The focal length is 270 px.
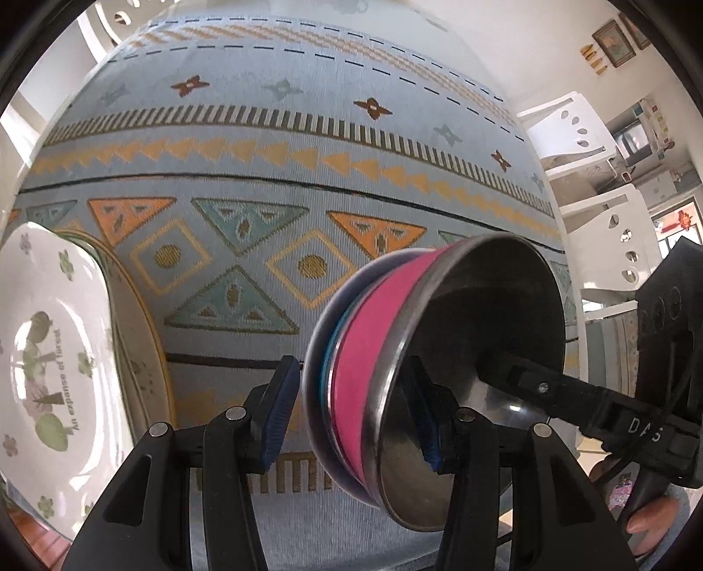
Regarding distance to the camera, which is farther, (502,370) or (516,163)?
(516,163)

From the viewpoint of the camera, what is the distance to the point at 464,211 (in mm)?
229

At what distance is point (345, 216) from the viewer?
184 millimetres

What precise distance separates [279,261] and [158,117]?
178 mm

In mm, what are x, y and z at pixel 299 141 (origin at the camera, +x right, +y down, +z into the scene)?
(-39, -119, 187)

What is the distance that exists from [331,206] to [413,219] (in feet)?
0.219

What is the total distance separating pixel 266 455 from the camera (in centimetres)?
6.4

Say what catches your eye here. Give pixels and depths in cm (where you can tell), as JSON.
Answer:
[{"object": "pink bowl", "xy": [365, 352]}, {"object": "steel bowl", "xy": [475, 334], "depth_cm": 12.1}, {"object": "white plate", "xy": [44, 343]}]

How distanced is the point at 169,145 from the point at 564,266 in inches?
18.28

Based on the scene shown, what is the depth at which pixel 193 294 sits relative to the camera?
0.139 m

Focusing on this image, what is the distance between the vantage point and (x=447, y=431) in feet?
0.225

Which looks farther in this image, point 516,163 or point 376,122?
point 516,163

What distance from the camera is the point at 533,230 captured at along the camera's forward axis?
0.891 ft

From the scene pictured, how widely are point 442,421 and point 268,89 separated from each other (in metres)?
0.278

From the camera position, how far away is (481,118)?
30.7 centimetres

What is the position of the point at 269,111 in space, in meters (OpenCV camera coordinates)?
(-0.067, -0.154, 0.185)

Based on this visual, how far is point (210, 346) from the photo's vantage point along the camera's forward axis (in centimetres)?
13.6

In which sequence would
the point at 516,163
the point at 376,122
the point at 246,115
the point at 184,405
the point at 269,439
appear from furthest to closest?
1. the point at 516,163
2. the point at 376,122
3. the point at 246,115
4. the point at 184,405
5. the point at 269,439
